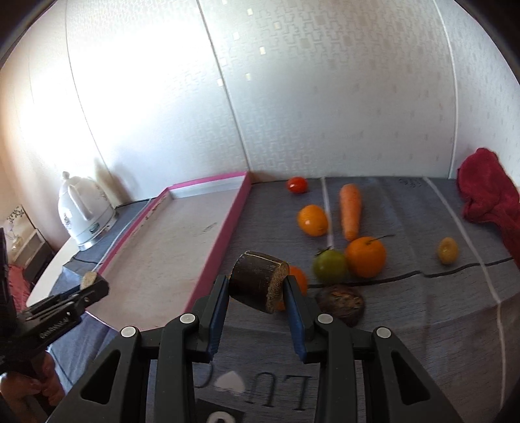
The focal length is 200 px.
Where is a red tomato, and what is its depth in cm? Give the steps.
Location: (297, 184)
Endpoints: (286, 185), (308, 185)
Apparent size = 308 - 286 = 22 px
True size ≈ 3.2 cm
Depth = focal length * true size / apparent size = 200 * 3.2 / 22 = 29.1 cm
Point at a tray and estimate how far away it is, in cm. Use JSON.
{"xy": [224, 234], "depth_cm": 23.5}
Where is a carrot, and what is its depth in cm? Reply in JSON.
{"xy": [350, 211], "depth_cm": 21.0}
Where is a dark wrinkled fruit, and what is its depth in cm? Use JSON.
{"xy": [341, 301], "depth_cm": 13.5}
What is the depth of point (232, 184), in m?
0.356
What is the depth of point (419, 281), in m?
0.134
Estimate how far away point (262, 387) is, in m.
0.115
